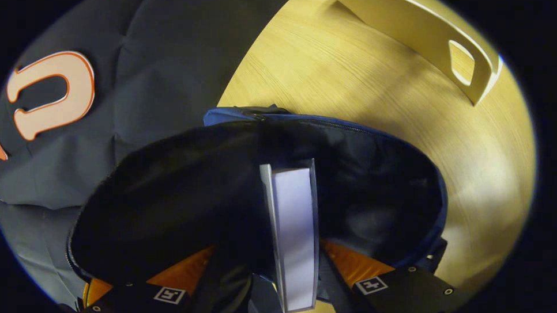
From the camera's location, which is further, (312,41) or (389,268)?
(312,41)

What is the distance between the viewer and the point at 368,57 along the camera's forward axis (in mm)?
209

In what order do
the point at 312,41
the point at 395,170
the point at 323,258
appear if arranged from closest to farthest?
the point at 323,258, the point at 395,170, the point at 312,41

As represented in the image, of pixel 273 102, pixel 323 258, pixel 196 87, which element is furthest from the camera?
pixel 196 87

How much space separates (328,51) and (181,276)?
0.369 m

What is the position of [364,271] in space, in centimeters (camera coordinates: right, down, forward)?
(5.5, 7.7, 8.2)

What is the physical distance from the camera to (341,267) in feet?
0.303

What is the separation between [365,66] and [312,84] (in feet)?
0.344

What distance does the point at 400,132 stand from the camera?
0.649 ft

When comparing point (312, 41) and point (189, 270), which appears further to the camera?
point (312, 41)

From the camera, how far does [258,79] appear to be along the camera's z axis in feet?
1.304

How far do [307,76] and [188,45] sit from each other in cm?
27.1

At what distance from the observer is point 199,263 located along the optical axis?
0.099m

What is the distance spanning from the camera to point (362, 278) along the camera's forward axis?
74mm

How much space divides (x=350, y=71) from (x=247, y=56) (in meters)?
0.302

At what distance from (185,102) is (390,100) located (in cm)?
49.5

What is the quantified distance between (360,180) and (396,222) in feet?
0.265

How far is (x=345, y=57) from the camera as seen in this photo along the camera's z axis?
0.238 m

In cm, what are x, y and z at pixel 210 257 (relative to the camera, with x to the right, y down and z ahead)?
(-4.9, 8.6, 11.2)

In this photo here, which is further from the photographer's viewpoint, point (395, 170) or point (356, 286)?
point (395, 170)

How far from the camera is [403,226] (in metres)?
0.176

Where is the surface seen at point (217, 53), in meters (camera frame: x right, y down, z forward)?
(-0.140, -0.292, 0.370)

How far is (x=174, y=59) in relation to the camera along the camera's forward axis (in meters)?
0.316
